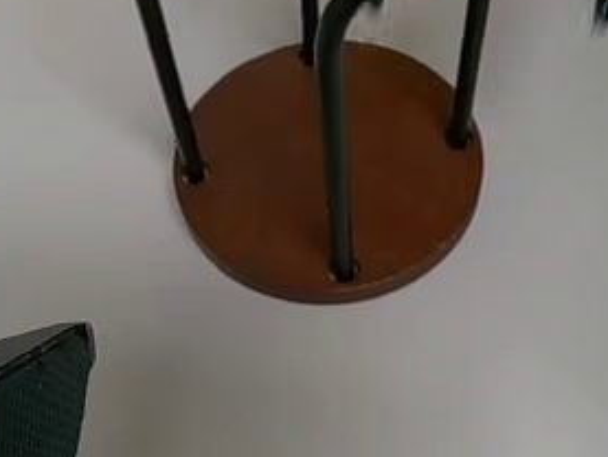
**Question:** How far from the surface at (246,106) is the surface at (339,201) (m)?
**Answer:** 0.092 m

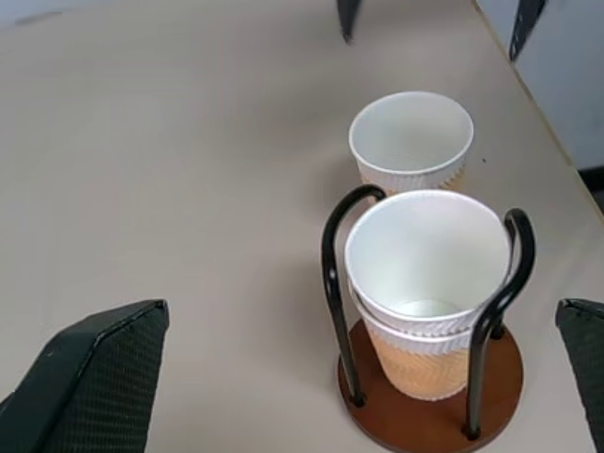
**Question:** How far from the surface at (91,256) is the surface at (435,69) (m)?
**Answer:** 0.317 m

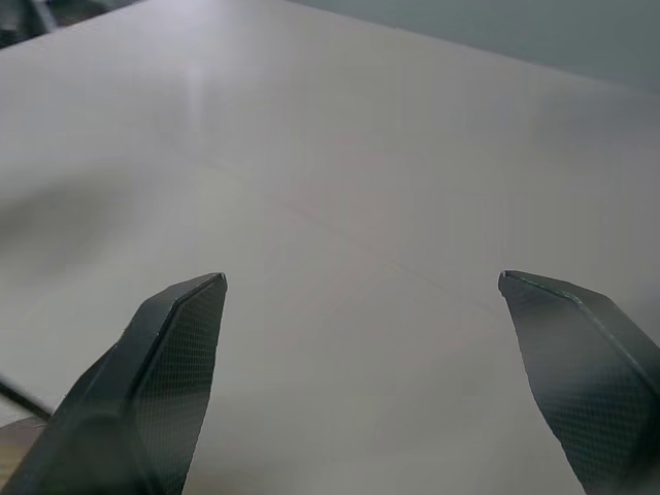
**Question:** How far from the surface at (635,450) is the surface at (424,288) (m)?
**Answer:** 0.223 m

